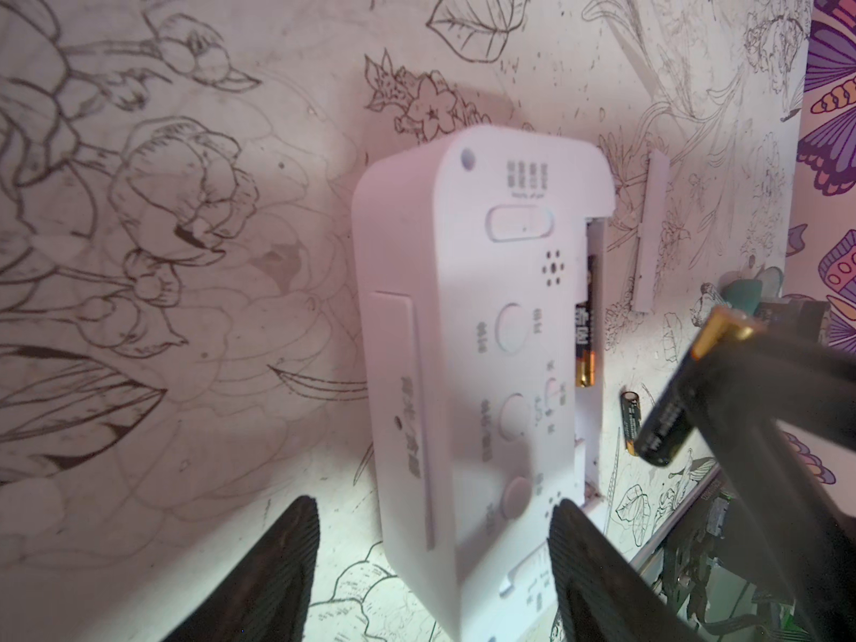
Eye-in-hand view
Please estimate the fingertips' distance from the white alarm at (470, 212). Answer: 2.9 inches.
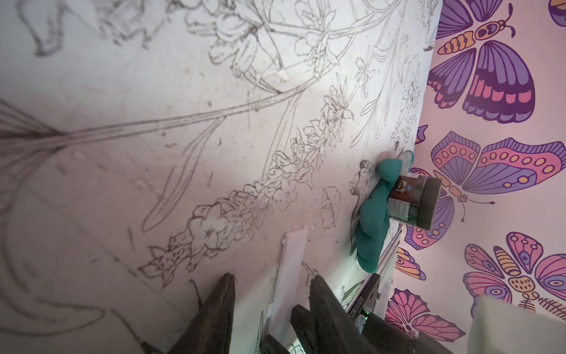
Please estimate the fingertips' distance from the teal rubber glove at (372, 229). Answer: 6.0 inches.
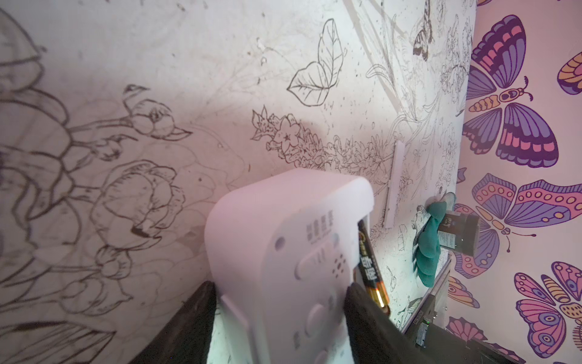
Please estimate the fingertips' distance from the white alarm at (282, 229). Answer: 1.8 inches.
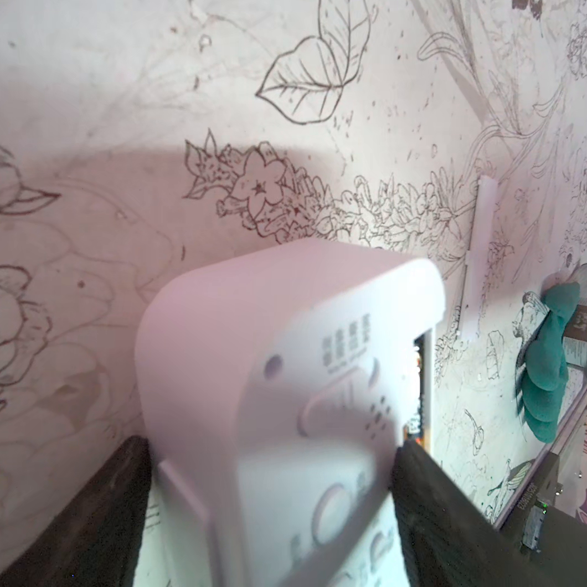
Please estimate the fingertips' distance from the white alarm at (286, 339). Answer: 1.8 inches.
